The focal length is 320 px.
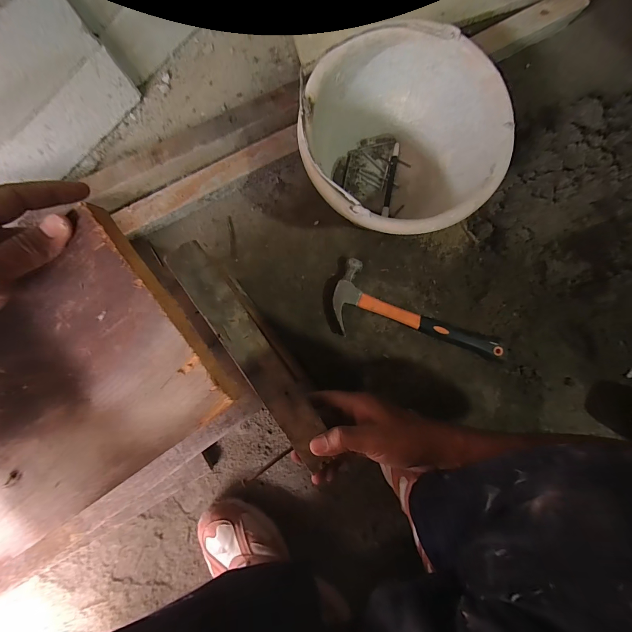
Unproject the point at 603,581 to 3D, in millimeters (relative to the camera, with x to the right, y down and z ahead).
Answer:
(112, 103, 125)

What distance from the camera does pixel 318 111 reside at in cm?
39.6

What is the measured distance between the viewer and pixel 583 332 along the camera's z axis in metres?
0.511

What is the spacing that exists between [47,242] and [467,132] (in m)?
0.490

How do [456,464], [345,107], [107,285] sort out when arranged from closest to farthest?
[107,285], [456,464], [345,107]

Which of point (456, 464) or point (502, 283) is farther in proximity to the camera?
point (502, 283)

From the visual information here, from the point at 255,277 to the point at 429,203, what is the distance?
1.017ft

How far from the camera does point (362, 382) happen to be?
0.525m

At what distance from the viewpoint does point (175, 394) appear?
234 mm

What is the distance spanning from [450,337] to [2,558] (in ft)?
1.885

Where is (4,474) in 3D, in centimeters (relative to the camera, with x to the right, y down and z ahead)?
(-25.6, 13.1, 26.4)

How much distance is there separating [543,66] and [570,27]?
6.7 centimetres

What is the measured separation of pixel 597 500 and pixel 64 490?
351 mm

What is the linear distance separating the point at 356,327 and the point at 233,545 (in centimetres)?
37.7

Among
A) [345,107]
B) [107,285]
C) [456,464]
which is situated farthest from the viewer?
[345,107]

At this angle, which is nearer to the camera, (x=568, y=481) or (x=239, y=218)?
(x=568, y=481)

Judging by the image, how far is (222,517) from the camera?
18.93 inches

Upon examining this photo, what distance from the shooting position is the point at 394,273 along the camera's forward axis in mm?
534

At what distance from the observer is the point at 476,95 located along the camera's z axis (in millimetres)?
408

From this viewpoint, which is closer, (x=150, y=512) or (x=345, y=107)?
(x=345, y=107)

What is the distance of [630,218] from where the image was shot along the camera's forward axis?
447mm

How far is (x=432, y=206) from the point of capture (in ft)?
1.710

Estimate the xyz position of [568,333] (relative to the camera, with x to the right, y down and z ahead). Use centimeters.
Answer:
(40.8, 2.9, 51.7)
